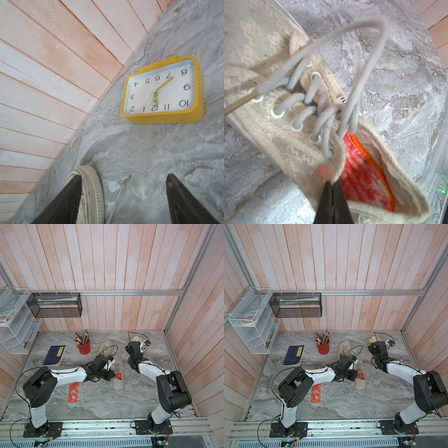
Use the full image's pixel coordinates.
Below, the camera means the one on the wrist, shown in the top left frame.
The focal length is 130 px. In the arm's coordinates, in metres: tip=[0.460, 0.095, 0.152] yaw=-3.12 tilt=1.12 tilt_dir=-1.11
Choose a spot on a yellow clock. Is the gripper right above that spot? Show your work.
Yellow clock: at (162, 91)
Spot straight below the gripper: (185, 182)
Error right in the picture ≈ 0.001 m
Error up in the picture ≈ 0.134 m
Picture right, in the arm's axes = (cos(yaw), sin(yaw)) = (cos(-3.12), sin(-3.12)) = (-1.000, -0.022)
Picture up, in the arm's axes = (-sin(yaw), cos(yaw)) = (0.022, -1.000)
Move = error right * picture right + error up * picture up = 0.001 * (-1.000, -0.022) + 0.134 * (0.022, -1.000) = (0.002, -0.134) m
Goal = tip + move = (0.460, 0.095) + (0.002, -0.134) = (0.462, -0.039) m
Length of the move = sqrt(0.002^2 + (-0.134)^2) = 0.134 m
Lined up (within 0.02 m)? 0.134 >= 0.02, so no
